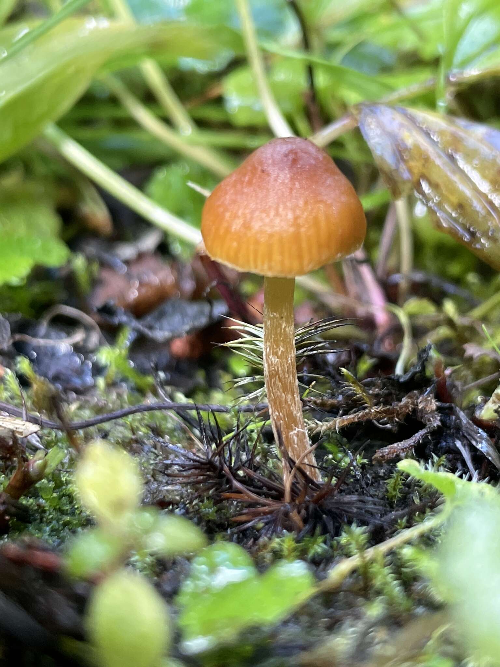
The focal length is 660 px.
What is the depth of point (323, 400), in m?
0.094
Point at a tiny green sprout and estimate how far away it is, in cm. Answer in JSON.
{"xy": [108, 483], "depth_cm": 5.8}
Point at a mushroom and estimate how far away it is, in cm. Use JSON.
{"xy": [281, 248], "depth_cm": 7.3}
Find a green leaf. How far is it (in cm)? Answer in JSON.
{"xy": [235, 595], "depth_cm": 6.0}
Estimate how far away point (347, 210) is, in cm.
7.5
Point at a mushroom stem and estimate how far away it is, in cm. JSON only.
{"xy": [284, 371], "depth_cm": 8.7}
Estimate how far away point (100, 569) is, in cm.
6.2
